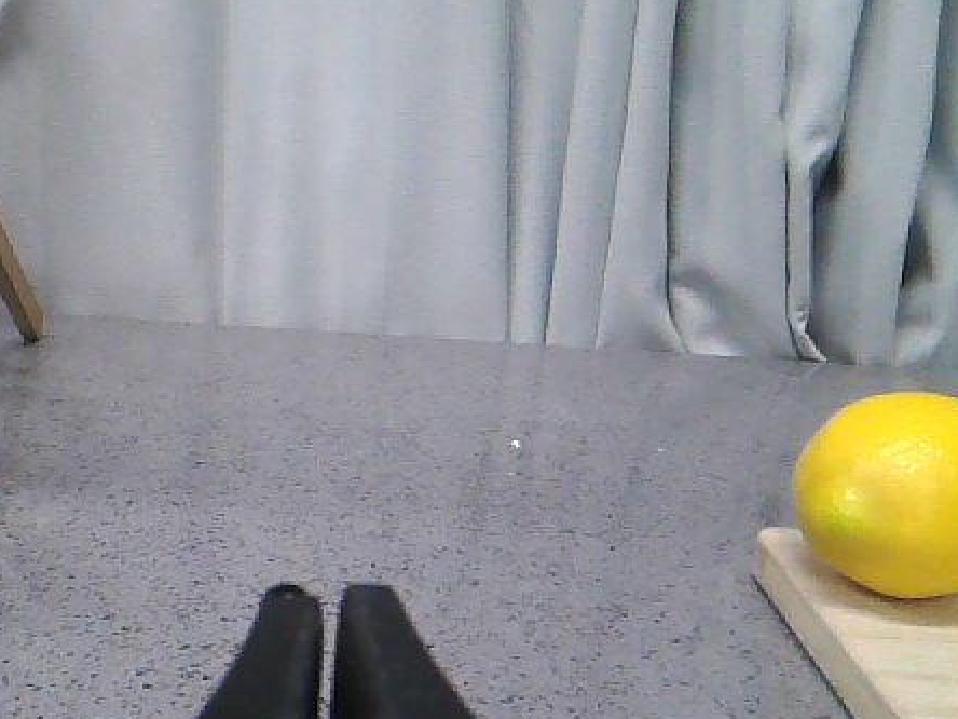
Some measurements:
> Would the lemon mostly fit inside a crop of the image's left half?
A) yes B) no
B
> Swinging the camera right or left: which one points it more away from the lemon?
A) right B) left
B
